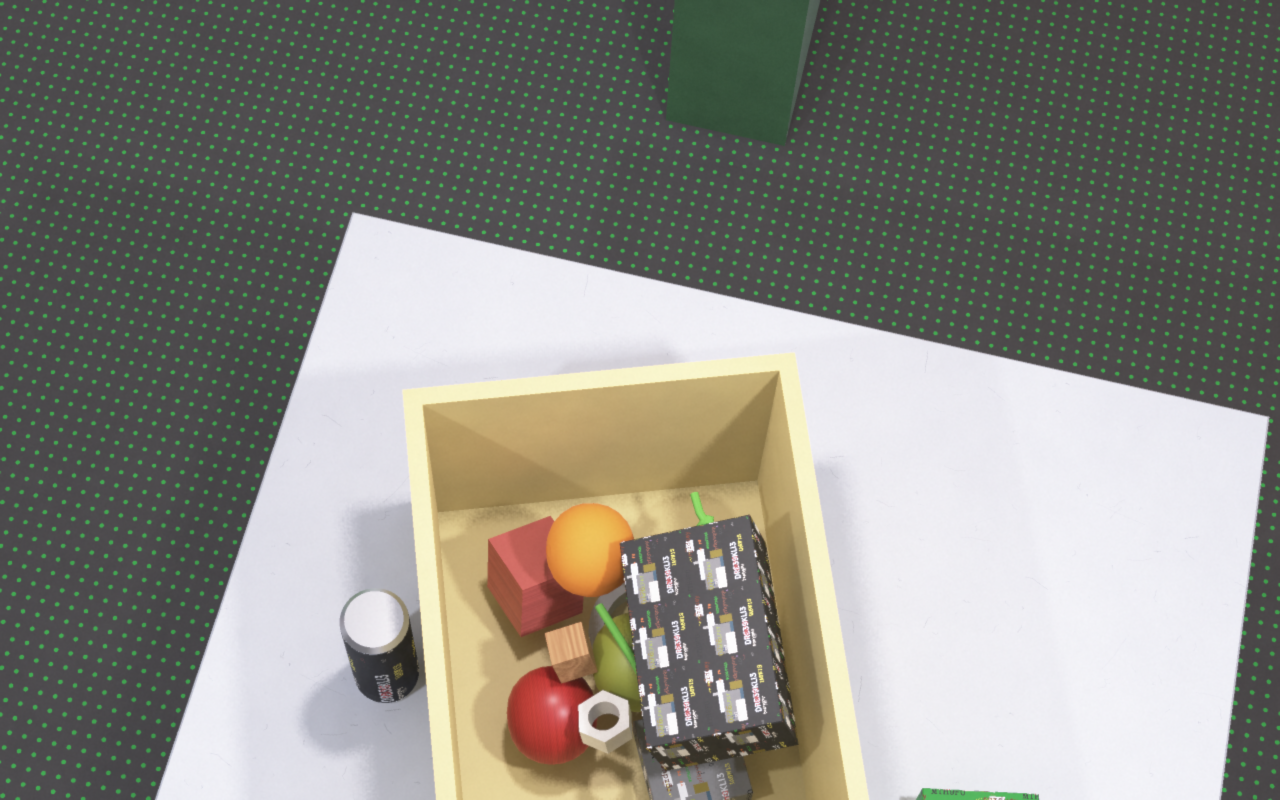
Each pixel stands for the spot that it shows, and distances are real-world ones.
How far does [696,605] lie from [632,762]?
199 millimetres

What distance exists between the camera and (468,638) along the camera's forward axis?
1.81 m

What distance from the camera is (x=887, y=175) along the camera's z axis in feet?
9.26

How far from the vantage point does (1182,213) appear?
2.81 meters

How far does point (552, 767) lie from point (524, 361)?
0.36m

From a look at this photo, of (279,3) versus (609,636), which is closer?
(609,636)

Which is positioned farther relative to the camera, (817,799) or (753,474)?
(753,474)

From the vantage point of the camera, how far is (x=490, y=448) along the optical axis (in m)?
1.75

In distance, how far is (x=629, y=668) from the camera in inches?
67.16

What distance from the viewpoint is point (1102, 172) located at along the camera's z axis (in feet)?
9.30

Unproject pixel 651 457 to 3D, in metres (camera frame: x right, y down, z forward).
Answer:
(0.009, 0.047, 1.809)

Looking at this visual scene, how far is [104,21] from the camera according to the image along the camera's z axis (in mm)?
2885

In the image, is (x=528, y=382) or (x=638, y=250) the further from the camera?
(x=638, y=250)

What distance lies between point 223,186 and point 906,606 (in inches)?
50.52

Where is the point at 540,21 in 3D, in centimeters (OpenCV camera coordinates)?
(-13.1, -49.7, 290.5)

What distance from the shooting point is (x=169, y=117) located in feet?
9.28

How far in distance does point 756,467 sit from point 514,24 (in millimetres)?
1211
